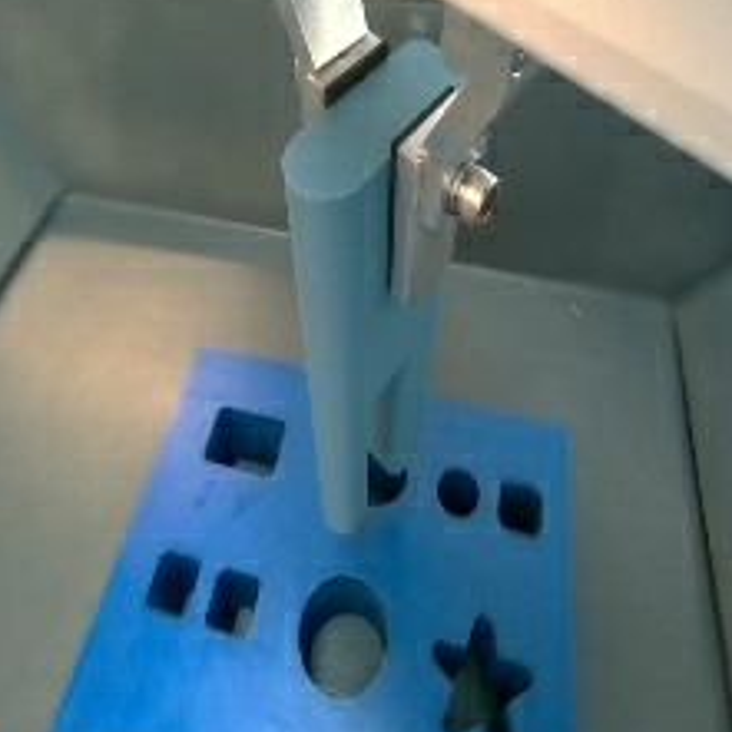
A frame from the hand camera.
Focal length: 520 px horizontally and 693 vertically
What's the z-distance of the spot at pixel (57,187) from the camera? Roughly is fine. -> 18 inches.
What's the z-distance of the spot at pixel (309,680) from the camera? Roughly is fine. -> 9 inches.
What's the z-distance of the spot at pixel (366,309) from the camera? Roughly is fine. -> 6 inches.
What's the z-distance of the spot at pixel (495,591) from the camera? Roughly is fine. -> 10 inches.
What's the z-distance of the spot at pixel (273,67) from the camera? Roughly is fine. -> 15 inches.
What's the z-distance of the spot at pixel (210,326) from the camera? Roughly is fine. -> 16 inches.
